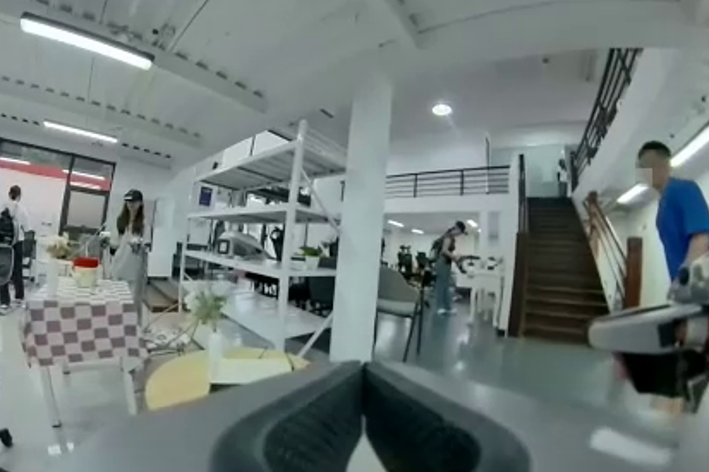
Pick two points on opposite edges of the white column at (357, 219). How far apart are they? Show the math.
Physical size ≈ 30.5 cm
Opposite edges: (342, 218), (384, 221)
Size in pixels = √((384 - 342)² + (221 - 218)²) = 42 px
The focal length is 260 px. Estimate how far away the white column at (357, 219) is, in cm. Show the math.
Depth = focal length × physical size / size in pixels = 260 × 30.5 / 42 = 188.8 cm
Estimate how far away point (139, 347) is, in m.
1.160
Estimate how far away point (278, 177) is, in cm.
248.1
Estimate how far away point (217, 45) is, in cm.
187.1
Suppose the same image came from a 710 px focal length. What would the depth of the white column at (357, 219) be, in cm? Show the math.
Depth = focal length × physical size / size in pixels = 710 × 30.5 / 42 = 515.6 cm
